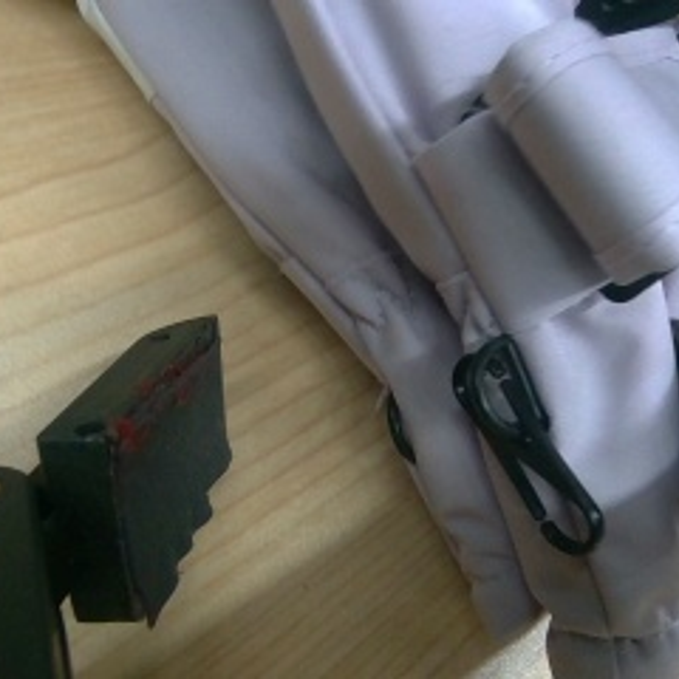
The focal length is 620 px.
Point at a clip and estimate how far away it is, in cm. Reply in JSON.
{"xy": [521, 439], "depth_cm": 8.0}
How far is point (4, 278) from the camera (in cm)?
10.5
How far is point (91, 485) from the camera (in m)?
0.06
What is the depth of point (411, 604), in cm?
10.3
